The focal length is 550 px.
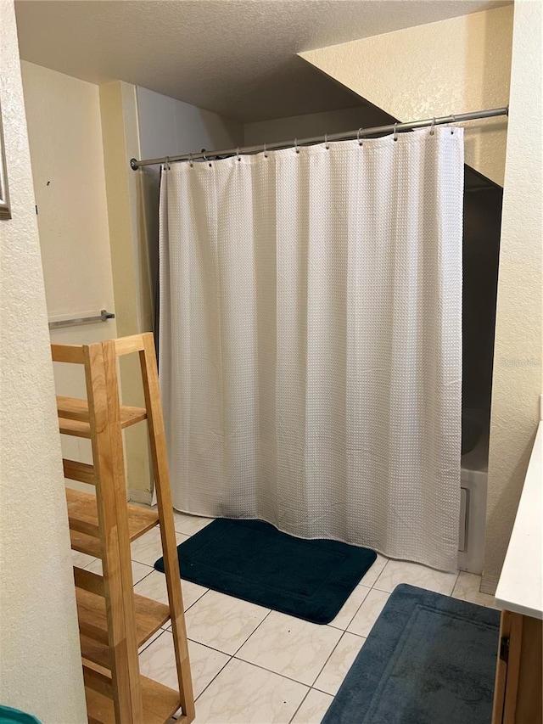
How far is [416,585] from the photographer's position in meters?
2.17

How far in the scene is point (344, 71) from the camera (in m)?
2.20

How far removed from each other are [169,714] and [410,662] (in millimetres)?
783

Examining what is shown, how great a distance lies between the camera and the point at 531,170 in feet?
5.97

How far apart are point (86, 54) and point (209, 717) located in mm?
2461

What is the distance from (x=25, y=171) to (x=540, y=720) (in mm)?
1371

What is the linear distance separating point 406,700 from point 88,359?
4.50ft

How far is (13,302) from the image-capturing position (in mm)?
960

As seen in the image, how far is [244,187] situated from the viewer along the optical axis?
8.05ft

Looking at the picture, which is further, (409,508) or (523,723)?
(409,508)

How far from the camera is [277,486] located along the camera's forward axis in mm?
2578

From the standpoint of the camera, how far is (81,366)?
2.61m

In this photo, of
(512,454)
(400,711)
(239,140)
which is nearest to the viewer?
(400,711)

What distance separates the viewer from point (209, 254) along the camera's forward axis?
2.59 meters

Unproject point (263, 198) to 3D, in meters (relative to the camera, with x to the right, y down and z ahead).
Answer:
(-0.04, -0.73, 2.44)

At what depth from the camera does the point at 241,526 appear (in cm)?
267

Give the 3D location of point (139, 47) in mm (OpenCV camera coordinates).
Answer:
(-523, -1245, 2164)

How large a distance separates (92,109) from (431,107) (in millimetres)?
1598

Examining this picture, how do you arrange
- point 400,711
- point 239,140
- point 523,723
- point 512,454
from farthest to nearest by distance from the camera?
point 239,140 > point 512,454 > point 400,711 > point 523,723

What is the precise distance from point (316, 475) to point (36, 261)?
5.73ft

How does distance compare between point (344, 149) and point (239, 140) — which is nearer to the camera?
point (344, 149)

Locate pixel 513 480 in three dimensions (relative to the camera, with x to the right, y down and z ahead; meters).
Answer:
(0.89, 0.44, 2.01)
